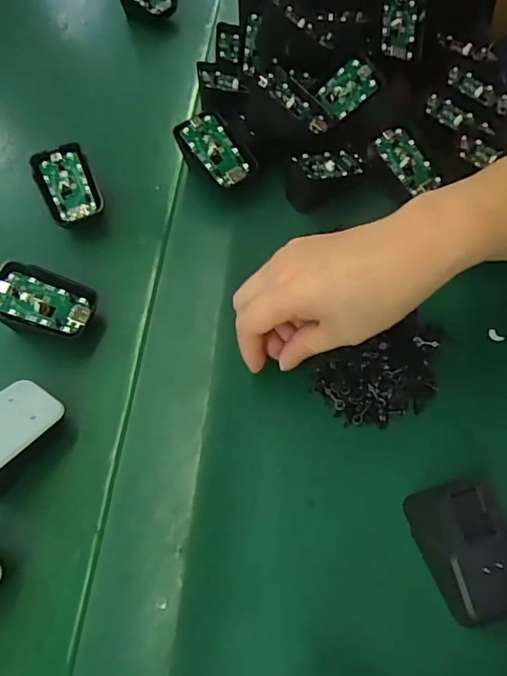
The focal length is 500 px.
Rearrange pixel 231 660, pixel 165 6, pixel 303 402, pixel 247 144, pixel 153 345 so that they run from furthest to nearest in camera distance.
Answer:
1. pixel 165 6
2. pixel 247 144
3. pixel 153 345
4. pixel 303 402
5. pixel 231 660

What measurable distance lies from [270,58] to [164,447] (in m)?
0.346

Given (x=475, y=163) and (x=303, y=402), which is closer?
(x=303, y=402)

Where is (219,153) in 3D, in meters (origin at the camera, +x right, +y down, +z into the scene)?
(-0.027, -0.148, 0.402)

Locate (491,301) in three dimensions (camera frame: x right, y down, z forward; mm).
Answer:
(169, -26, 355)

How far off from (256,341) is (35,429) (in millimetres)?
139

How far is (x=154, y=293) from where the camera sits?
0.379 metres

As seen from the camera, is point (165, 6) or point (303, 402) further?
point (165, 6)

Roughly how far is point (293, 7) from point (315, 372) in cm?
31.8

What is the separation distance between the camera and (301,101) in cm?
40.0

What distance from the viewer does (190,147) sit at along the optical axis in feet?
1.317

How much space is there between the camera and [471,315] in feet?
1.149

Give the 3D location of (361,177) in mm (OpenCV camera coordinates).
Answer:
(87, -129, 403)

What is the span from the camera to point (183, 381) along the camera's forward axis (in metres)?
0.332

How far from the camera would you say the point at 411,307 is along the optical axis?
0.265 m

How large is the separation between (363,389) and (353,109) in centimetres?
24.4

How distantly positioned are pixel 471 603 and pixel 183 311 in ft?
0.817

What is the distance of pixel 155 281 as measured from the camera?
38.5 cm

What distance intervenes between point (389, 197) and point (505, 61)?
0.818m

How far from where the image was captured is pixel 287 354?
0.312 m

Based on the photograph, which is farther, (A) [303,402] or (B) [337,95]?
(B) [337,95]

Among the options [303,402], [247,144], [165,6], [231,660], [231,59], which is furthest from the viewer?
[165,6]

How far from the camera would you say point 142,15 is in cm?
55.5
